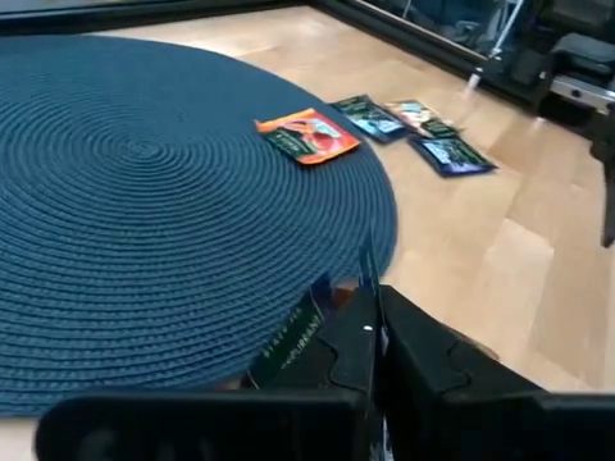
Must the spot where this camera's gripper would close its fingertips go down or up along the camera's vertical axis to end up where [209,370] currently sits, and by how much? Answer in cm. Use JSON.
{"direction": "down", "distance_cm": 4.4}

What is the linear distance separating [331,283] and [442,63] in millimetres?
517

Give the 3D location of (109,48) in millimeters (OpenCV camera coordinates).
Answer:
(-189, -175, 402)

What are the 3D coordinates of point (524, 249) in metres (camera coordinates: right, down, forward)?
(0.176, 0.015, 0.328)

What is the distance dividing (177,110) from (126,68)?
0.262ft

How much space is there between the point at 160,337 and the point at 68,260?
68 mm

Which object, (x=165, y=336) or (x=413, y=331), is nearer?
(x=413, y=331)

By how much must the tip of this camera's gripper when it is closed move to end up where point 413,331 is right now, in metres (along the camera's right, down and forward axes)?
(0.006, -0.001, -0.032)

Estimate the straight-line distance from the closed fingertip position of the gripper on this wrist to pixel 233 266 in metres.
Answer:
0.144

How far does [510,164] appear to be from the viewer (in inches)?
17.28

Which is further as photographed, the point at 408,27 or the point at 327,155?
the point at 408,27

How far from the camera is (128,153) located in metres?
0.295

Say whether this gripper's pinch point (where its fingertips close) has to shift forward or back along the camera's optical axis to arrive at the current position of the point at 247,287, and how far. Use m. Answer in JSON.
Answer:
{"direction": "forward", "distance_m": 0.124}

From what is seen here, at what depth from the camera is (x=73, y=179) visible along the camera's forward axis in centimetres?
26.3

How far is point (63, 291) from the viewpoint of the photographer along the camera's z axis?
0.204m

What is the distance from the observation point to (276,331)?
0.699ft

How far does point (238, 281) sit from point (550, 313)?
21.4 cm

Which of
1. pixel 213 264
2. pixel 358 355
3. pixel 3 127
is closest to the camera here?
pixel 358 355

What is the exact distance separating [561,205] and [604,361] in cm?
18.9

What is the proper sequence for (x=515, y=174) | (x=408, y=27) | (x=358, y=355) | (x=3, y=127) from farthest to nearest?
(x=408, y=27)
(x=515, y=174)
(x=3, y=127)
(x=358, y=355)

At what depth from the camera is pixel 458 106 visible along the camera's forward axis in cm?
52.5

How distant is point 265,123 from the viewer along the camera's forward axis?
36.1 centimetres

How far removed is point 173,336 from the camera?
7.87 inches

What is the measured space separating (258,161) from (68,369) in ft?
0.636

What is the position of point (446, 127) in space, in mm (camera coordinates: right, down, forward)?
(154, -114, 455)

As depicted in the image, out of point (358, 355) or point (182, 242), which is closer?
point (358, 355)

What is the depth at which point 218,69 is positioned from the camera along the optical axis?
0.422 metres
